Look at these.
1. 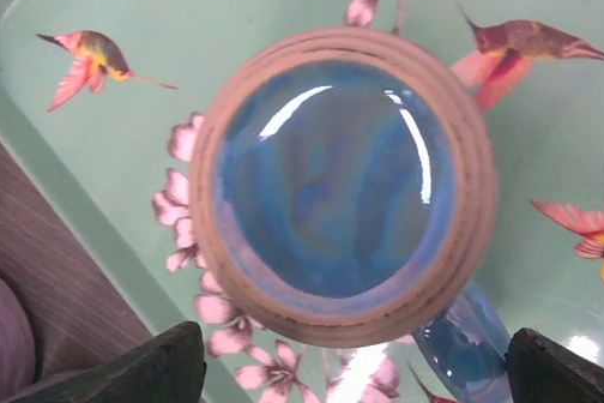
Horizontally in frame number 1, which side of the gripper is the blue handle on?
right
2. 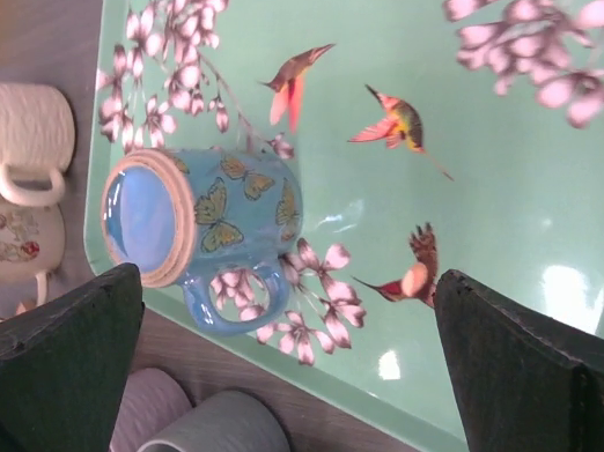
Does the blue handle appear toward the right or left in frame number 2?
left
